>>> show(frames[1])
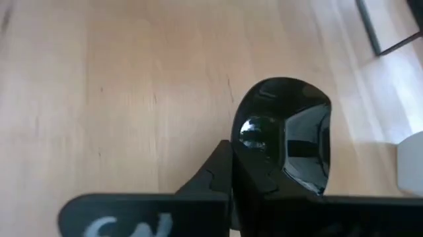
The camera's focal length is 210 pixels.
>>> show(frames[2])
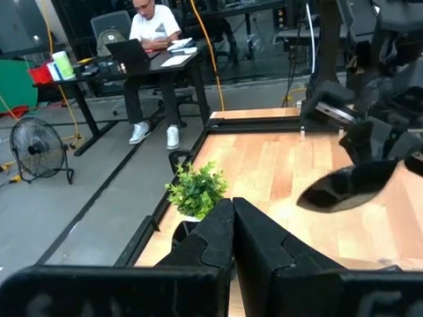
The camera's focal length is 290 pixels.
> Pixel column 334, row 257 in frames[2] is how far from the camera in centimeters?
Approximately 49.2 cm.
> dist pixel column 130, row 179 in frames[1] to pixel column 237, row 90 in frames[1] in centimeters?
Estimated: 11.2 cm.
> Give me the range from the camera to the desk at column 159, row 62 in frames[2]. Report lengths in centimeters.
The desk at column 159, row 62 in frames[2] sits about 206.2 cm away.
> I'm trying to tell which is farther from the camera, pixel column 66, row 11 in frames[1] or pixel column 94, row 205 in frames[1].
The farther one is pixel column 66, row 11 in frames[1].
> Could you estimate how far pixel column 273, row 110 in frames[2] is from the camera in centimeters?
I'd estimate 99.6 cm.
